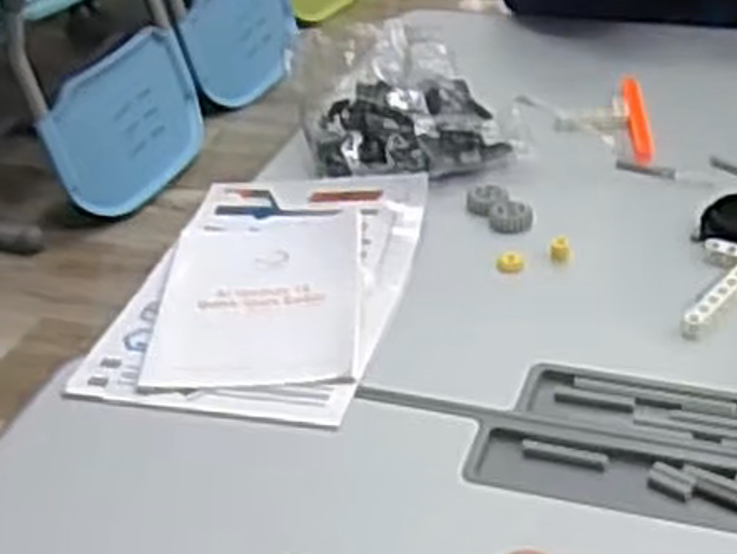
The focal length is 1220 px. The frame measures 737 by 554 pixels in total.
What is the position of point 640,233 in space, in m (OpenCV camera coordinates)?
(0.157, -0.025, 0.696)

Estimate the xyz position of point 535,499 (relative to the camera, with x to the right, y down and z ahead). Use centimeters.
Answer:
(7.4, 9.7, 53.9)

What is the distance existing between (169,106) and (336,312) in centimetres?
136.1

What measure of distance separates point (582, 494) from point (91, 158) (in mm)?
1363

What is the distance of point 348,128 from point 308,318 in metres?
0.164

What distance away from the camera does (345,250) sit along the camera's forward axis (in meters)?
0.696

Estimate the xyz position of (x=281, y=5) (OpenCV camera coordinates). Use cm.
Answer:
(-15.9, -49.6, 221.5)

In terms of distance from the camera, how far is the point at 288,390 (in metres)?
0.603

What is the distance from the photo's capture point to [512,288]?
663 mm

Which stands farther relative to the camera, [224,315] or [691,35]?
[691,35]

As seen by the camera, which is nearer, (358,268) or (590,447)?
(590,447)

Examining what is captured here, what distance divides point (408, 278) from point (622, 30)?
37.6 centimetres

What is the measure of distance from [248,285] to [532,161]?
0.204m

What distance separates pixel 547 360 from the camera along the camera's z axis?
2.014 feet

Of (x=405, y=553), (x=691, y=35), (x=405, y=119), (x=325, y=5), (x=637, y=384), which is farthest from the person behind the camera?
(x=325, y=5)

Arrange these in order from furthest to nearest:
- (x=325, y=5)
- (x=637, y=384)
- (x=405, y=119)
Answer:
(x=325, y=5) → (x=405, y=119) → (x=637, y=384)

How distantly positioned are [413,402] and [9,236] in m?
1.288

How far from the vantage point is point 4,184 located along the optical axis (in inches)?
87.42

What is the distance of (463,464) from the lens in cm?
55.8

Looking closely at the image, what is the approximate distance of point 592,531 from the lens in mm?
521

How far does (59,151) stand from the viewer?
5.678 feet

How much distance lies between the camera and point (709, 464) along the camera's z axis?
54.5 centimetres

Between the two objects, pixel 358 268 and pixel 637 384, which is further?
pixel 358 268
